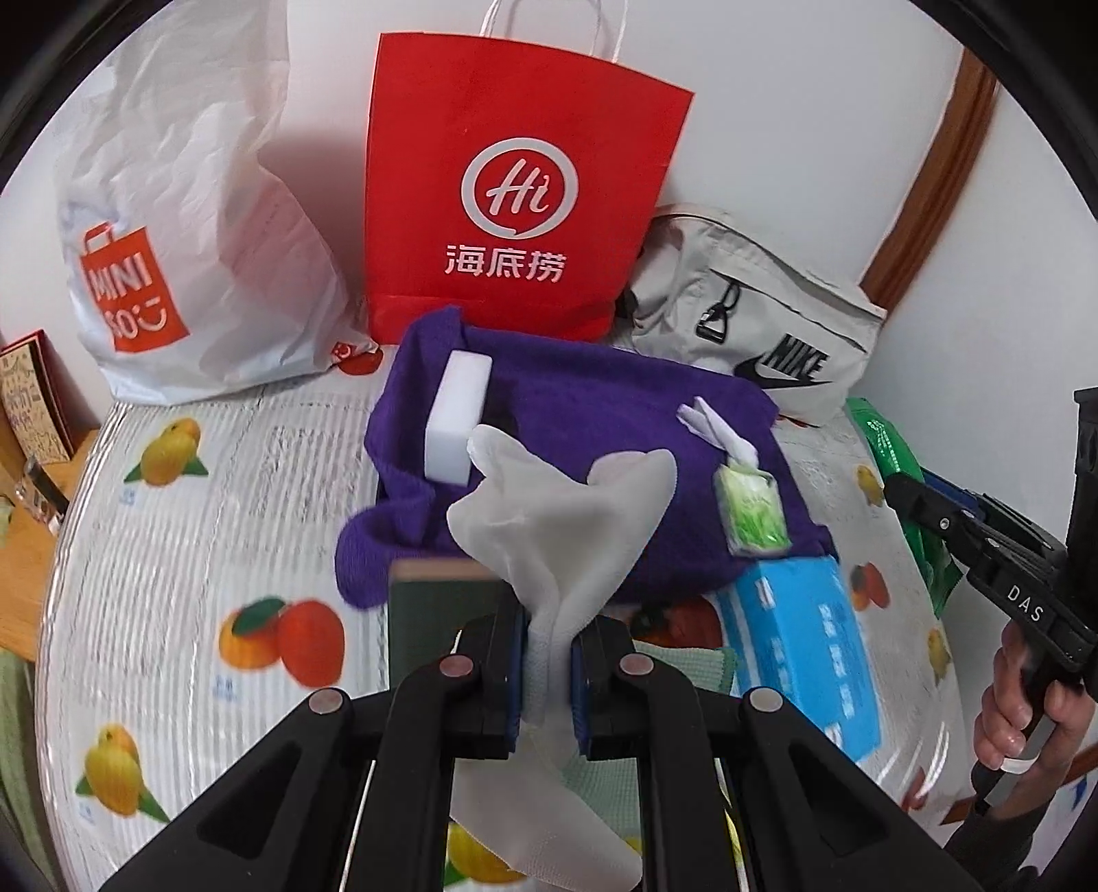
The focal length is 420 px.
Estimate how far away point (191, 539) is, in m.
0.21
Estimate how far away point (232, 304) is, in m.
0.20
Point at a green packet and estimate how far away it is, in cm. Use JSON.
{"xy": [749, 497], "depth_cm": 31.1}
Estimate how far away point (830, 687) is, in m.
0.19
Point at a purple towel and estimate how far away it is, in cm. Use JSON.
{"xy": [577, 404], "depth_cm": 35.5}
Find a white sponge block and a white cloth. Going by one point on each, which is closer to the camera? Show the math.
White sponge block: at (459, 401), depth: about 25.7 cm
White cloth: at (566, 540), depth: about 10.2 cm
Depths: 10.2 < 25.7
Answer: white cloth
